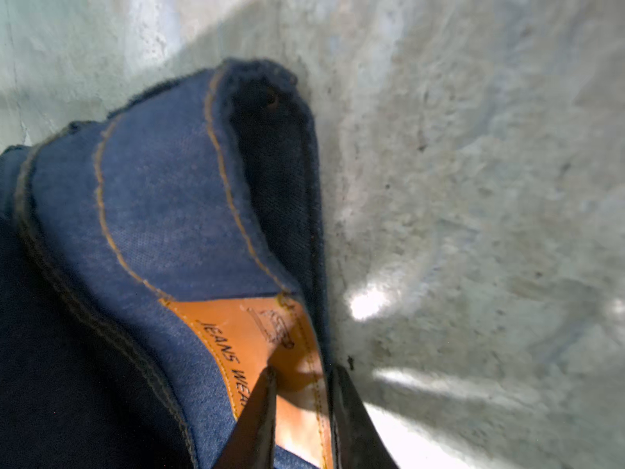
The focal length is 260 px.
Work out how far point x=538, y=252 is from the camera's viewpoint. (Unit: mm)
58
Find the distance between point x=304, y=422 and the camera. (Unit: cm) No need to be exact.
9
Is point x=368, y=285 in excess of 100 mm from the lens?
no
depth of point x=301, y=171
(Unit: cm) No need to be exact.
7
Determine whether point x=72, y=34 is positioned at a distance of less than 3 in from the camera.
no
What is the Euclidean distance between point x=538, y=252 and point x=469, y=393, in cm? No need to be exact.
4
